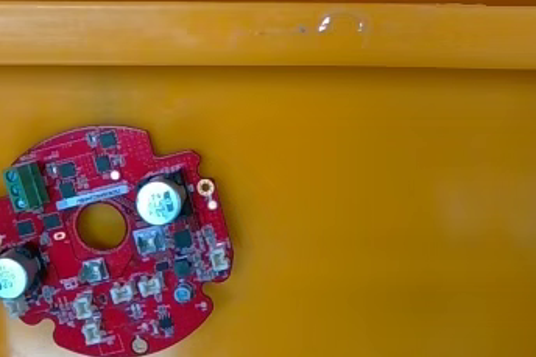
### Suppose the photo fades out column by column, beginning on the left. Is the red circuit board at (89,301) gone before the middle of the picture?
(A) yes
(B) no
A

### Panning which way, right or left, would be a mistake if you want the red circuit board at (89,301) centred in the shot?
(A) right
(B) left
A

